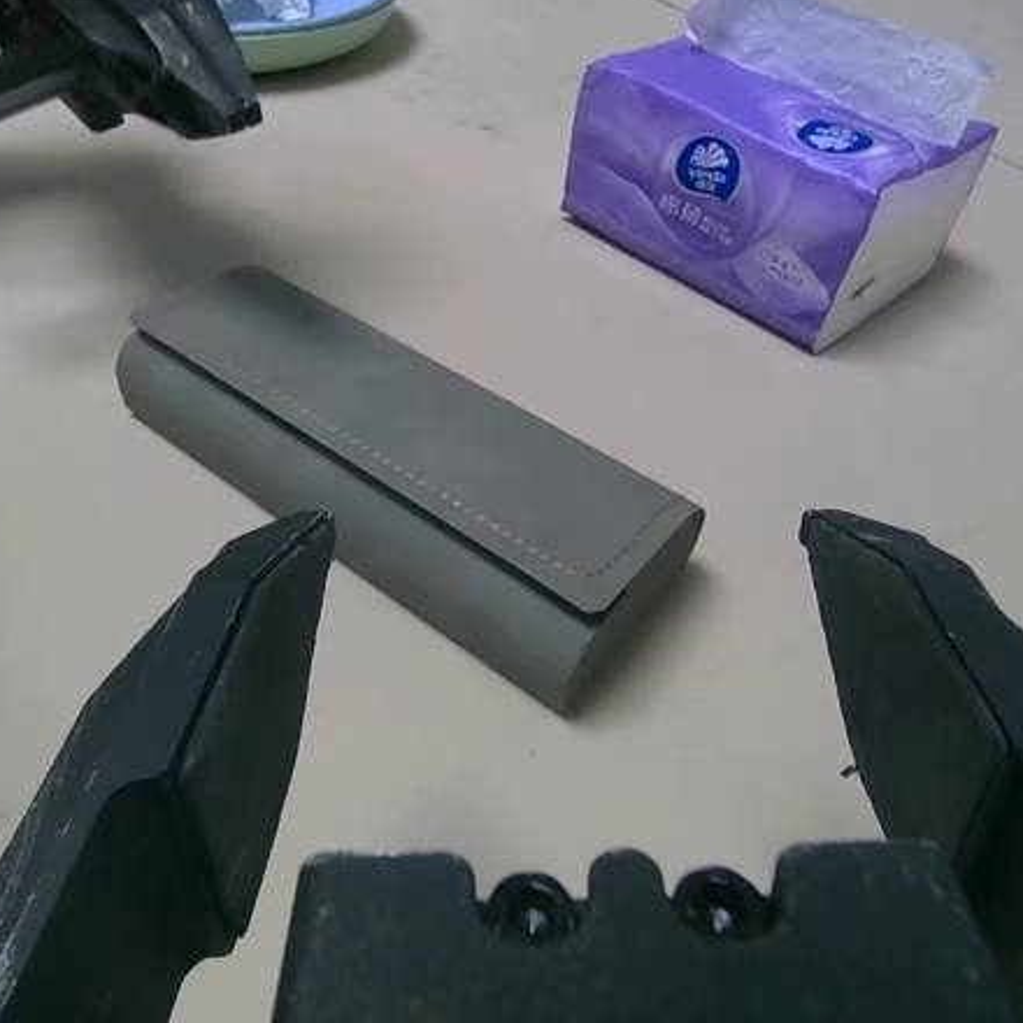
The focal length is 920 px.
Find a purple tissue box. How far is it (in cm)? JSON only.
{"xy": [780, 203], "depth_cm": 29.4}
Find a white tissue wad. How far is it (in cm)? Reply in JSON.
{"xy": [884, 70], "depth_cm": 30.3}
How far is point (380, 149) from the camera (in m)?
0.40
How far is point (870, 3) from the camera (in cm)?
66.1
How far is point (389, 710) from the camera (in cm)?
19.3
